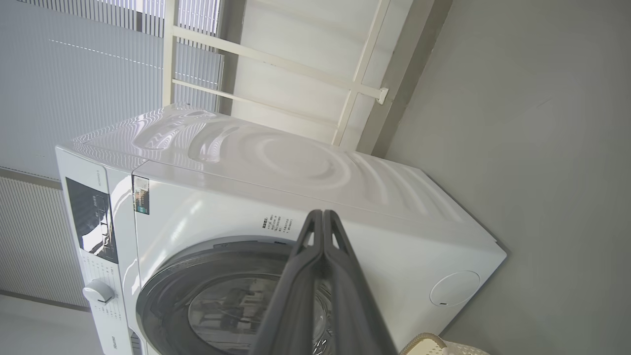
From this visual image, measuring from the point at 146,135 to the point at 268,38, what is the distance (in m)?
0.761

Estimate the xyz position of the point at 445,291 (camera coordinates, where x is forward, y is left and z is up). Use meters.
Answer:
(0.476, -0.262, -0.234)

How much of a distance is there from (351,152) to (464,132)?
0.313m

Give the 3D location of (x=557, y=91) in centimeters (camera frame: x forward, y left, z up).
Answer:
(44.1, -46.2, 15.9)

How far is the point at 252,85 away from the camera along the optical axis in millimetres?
1049

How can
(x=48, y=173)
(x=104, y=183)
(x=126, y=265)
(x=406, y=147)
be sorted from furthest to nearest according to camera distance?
(x=48, y=173) > (x=406, y=147) > (x=126, y=265) > (x=104, y=183)

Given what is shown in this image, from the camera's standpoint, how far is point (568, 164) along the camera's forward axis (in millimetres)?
397

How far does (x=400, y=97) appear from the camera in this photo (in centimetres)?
96.6

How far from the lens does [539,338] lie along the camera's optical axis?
37.8cm

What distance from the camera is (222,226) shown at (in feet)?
1.256

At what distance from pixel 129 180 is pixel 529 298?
0.683 m

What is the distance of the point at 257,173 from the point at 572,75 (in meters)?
0.601

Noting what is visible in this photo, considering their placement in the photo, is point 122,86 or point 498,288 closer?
point 498,288

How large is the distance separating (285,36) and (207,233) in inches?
36.00

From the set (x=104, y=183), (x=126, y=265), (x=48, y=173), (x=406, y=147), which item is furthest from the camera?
(x=48, y=173)

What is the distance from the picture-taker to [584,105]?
39.0 centimetres

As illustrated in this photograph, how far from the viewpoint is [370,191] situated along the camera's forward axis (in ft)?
1.649

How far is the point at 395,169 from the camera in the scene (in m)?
0.668

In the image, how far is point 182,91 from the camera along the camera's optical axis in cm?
103.1

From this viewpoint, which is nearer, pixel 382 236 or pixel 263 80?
pixel 382 236

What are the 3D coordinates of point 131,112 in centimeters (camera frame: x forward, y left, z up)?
(106.8, 82.4, 28.3)

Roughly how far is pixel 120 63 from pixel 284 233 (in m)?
1.122

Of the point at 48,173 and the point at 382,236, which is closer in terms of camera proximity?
the point at 382,236
